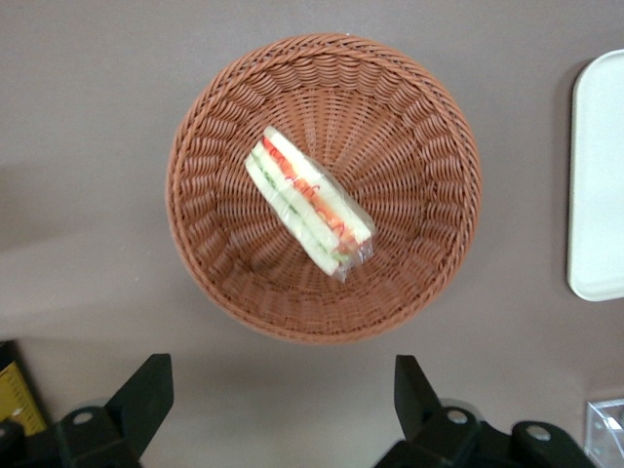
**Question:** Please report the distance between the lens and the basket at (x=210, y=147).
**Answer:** About 35.6 cm.

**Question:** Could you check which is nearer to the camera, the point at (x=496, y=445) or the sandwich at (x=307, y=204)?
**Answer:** That's the point at (x=496, y=445).

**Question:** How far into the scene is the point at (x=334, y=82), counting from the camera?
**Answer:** Roughly 35.1 cm.

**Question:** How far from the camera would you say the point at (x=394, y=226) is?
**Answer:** I'd say 39.8 cm.

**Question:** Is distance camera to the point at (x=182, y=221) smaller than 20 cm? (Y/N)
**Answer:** N

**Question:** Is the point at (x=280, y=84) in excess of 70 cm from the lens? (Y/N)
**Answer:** N

